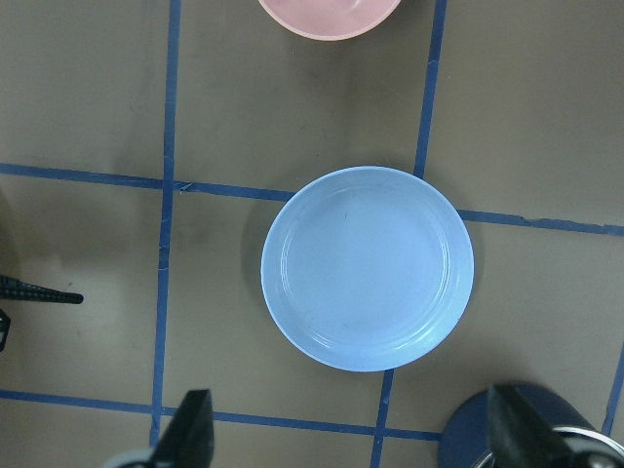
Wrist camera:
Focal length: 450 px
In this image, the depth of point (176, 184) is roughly 44.2 cm.
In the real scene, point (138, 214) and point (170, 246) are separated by 4.3 cm, point to point.
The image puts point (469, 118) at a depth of 42.7 cm.
